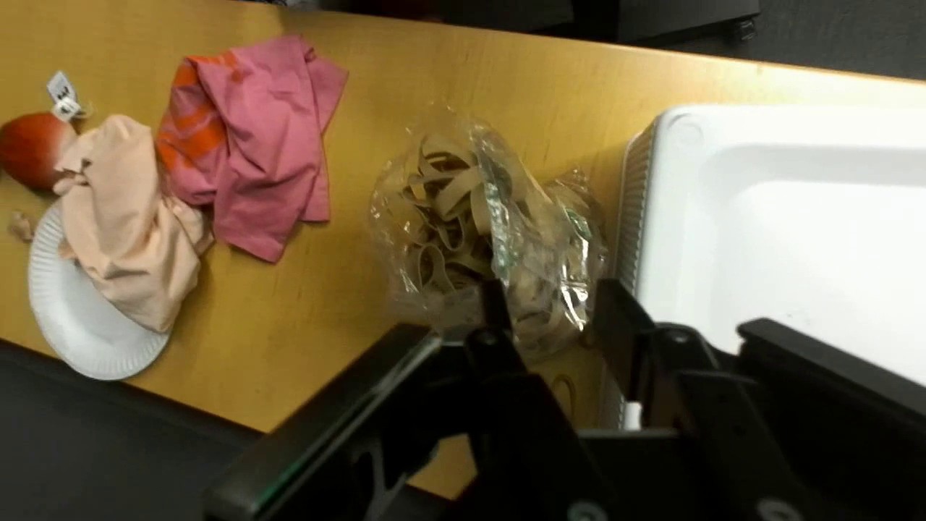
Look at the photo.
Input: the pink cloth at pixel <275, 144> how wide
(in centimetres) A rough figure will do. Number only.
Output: 17
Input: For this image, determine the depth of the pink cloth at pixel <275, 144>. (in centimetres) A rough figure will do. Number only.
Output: 52
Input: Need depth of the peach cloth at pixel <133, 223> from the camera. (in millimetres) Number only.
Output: 529
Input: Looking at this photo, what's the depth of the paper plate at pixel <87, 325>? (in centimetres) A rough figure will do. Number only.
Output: 64
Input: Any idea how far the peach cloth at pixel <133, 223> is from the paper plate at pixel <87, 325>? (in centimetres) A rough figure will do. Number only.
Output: 21
